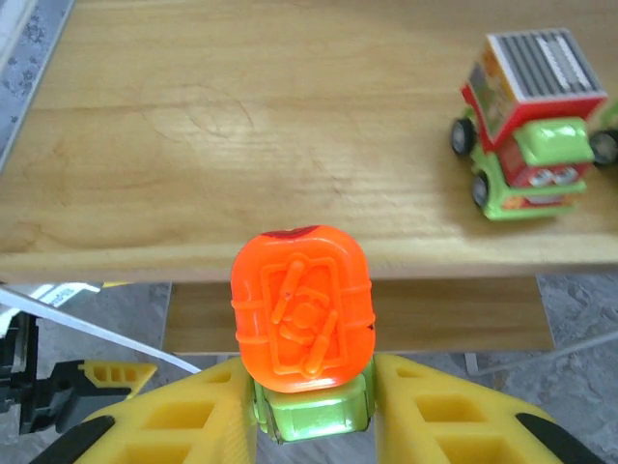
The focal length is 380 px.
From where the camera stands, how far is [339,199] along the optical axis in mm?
134

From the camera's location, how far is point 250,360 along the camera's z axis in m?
0.071

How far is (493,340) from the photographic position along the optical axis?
0.906 feet

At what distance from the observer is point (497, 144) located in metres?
0.118

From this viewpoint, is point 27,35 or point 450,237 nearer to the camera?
point 450,237

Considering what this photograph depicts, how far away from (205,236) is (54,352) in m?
0.433

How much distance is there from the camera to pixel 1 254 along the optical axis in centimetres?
12.8

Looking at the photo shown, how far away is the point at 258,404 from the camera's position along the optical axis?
79 mm

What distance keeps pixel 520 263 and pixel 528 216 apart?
0.016m

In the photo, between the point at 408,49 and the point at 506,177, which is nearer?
the point at 506,177

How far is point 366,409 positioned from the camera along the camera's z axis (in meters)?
0.078

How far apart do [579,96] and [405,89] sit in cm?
6.7

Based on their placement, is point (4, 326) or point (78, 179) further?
point (4, 326)

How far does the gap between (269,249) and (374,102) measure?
0.345 ft

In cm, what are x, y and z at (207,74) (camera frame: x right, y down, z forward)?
(-4.5, -6.9, 16.3)

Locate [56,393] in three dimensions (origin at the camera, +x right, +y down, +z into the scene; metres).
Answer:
(-0.157, 0.100, 0.231)

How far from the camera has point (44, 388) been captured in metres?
0.238

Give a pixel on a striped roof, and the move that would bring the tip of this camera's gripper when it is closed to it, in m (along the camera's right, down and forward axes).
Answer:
(546, 66), offset (0.068, -0.084, 0.016)
